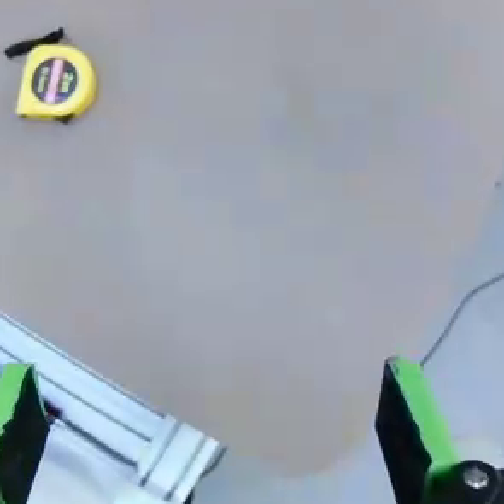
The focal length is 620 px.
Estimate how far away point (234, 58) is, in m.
0.494
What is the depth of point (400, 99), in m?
0.485
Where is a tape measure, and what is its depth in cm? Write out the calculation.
Position in the image: (58, 86)
Edge pixels: (20, 90), (91, 65)
Span in the image = sqrt((91 - 20)**2 + (90 - 65)**2) = 75 px
Physical span ~ 6.1 cm
Depth = focal length * physical span / span in the image = 620 * 6.1 / 75 = 50.4 cm
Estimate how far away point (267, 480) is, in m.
1.325
